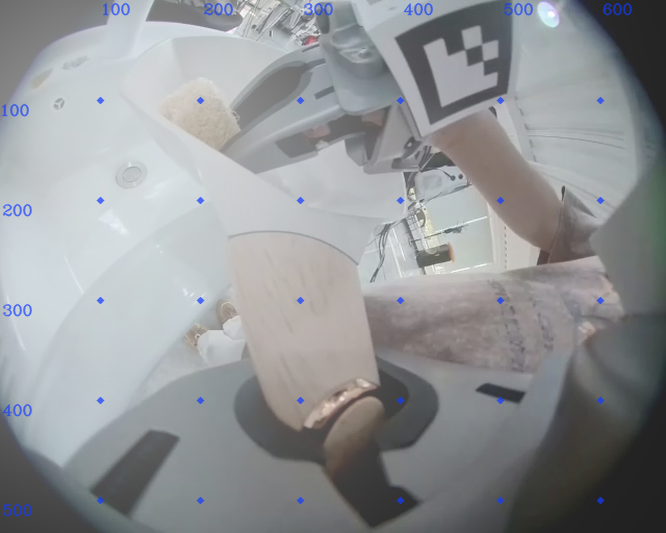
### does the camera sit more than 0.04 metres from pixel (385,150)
Yes.

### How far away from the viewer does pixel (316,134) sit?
Approx. 0.076 metres.

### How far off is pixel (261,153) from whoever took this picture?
Approx. 0.079 metres.

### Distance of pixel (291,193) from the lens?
Approx. 0.182 metres.

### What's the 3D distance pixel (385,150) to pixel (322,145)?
Approx. 0.037 metres.

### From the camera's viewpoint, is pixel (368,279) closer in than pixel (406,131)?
No.

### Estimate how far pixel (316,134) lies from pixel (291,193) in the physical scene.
Approx. 0.115 metres.

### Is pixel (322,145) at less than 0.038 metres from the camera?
No.

